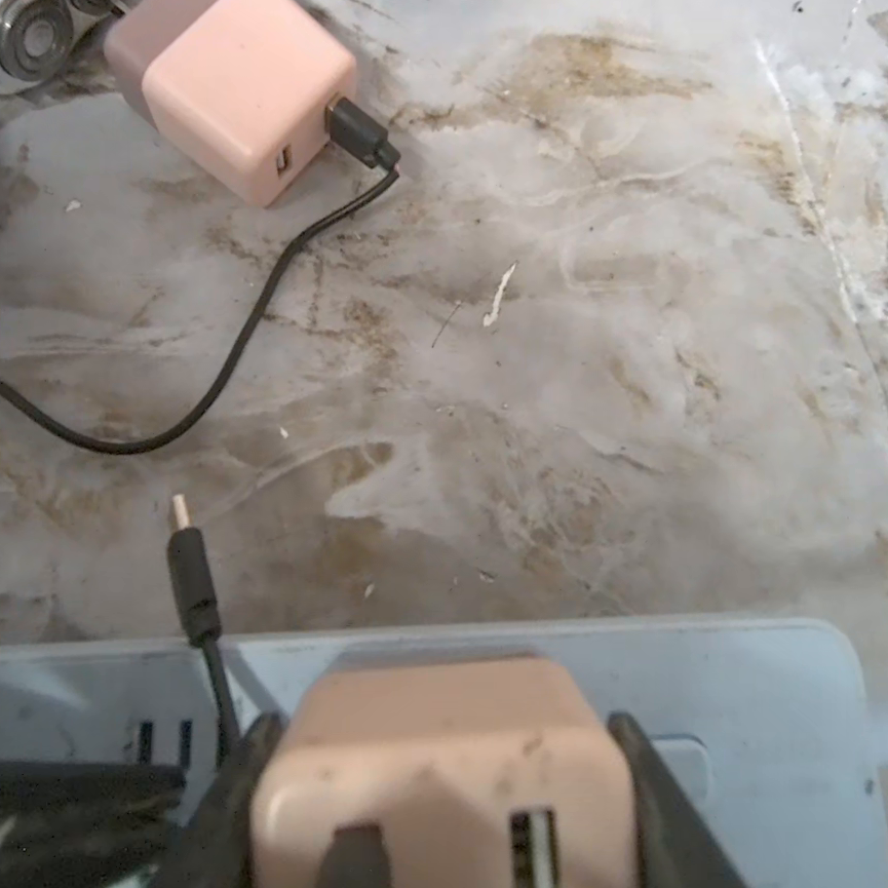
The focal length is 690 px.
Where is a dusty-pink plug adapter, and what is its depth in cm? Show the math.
Pixel: (238, 77)
Endpoints: (194, 159), (317, 23)
Size in pixels = √((317 - 194)² + (159 - 23)²) = 183 px
Actual size ≈ 4.2 cm
Depth = focal length × actual size / size in pixels = 690 × 4.2 / 183 = 15.8 cm
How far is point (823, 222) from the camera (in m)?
0.203
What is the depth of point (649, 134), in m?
0.202
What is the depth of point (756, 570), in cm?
17.4
